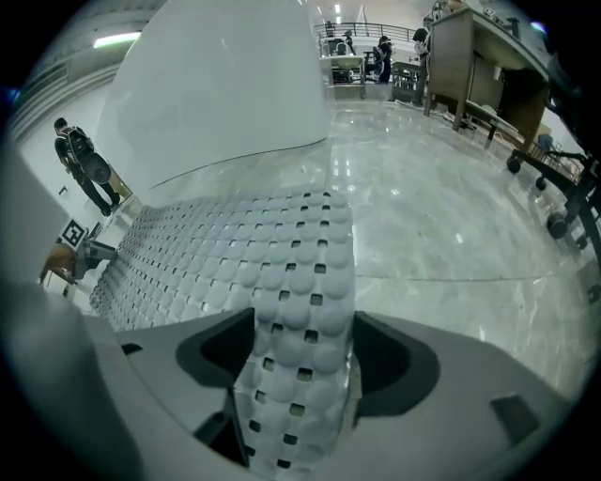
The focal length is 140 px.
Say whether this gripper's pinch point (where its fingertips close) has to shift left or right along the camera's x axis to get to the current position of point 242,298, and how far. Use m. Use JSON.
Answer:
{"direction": "left", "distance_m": 0.043}

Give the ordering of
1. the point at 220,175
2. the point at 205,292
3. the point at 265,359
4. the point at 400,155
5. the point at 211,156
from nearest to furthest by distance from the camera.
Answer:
1. the point at 265,359
2. the point at 205,292
3. the point at 400,155
4. the point at 220,175
5. the point at 211,156

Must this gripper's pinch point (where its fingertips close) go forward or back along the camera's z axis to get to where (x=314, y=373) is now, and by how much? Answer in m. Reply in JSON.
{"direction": "back", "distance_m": 0.032}

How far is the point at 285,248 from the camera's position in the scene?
12.5 cm

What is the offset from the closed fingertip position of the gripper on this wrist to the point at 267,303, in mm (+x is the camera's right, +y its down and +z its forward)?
(-21, -4, -2)

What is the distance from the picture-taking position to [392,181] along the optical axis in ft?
0.661

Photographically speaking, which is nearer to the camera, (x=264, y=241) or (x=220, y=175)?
(x=264, y=241)

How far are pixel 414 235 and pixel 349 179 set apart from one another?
13.4cm

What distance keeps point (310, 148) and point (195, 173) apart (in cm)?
42.3

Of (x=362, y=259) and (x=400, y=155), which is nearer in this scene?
(x=362, y=259)

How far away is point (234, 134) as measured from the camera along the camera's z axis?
0.334 metres

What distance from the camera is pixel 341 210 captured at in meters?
0.138

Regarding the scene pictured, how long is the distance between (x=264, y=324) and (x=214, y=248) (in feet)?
0.306

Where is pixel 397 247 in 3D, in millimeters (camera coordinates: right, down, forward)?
(104, 6, 138)

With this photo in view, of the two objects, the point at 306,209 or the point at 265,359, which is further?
the point at 306,209

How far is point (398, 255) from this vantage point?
13.3 centimetres

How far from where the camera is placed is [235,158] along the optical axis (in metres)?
0.396

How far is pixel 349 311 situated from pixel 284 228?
9.1 cm

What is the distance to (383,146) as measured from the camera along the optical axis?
11.43 inches

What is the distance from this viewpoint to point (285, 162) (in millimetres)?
295

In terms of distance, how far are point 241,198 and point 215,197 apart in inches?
3.35

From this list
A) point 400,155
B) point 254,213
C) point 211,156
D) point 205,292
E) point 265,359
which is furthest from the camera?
point 211,156

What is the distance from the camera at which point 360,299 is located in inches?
4.56

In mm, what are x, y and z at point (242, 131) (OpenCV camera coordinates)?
(-169, -313, 325)

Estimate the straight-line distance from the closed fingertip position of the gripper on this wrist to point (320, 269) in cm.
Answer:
3.9

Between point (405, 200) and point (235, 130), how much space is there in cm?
45.6

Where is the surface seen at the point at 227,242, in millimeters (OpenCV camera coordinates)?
(-77, 1, 136)
